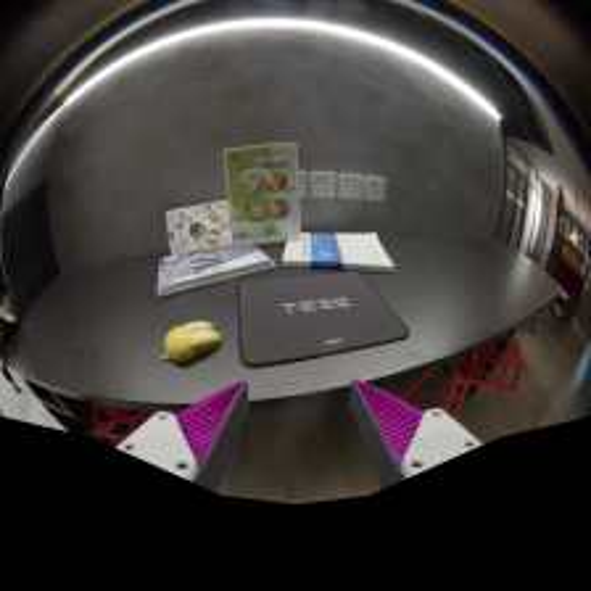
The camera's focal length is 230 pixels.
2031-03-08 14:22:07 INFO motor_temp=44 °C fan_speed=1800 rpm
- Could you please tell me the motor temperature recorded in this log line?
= 44 °C
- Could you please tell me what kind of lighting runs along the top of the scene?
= A bright white strip light
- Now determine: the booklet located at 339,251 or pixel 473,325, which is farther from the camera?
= booklet located at 339,251
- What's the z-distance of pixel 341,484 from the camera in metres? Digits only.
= 0.82
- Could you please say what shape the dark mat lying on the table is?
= The dark mat is a rectangle with rounded corners.
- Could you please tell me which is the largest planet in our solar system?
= Jupiter
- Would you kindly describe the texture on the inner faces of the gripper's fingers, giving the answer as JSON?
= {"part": "inner faces of gripper fingers", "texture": "ridged"}
